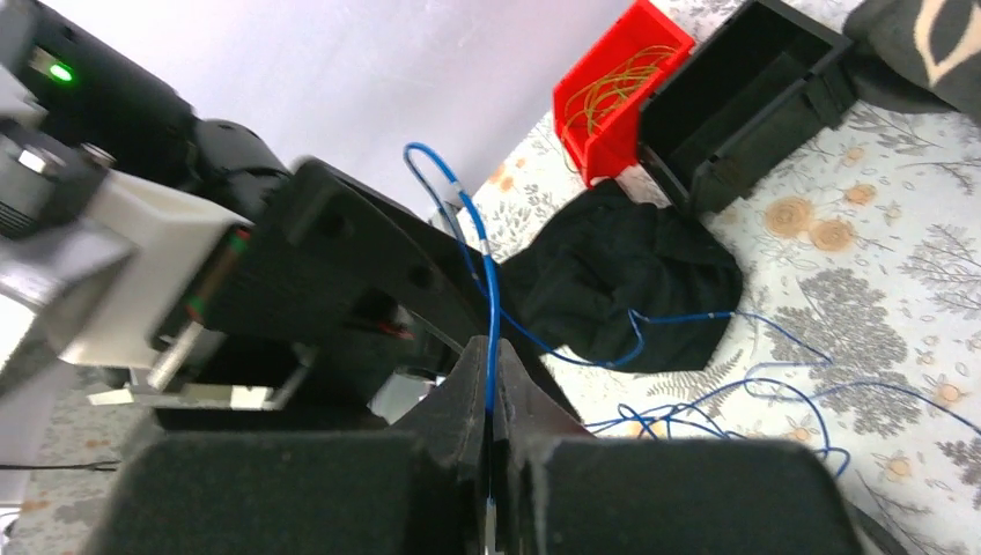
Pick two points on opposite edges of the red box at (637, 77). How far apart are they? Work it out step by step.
Actual size ≈ 18.2 cm
Edges: (569, 153), (681, 30)
Size in the image = √((681 − 569)² + (153 − 30)²) = 166 px
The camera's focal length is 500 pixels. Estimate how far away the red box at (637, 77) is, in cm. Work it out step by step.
Depth = focal length × actual size ÷ size in the image = 500 × 18.2 ÷ 166 = 54.8 cm
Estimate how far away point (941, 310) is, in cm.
34.9
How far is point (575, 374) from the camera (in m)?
0.559
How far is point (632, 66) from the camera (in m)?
0.578
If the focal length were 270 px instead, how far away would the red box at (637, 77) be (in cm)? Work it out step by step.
Depth = focal length × actual size ÷ size in the image = 270 × 18.2 ÷ 166 = 29.6 cm
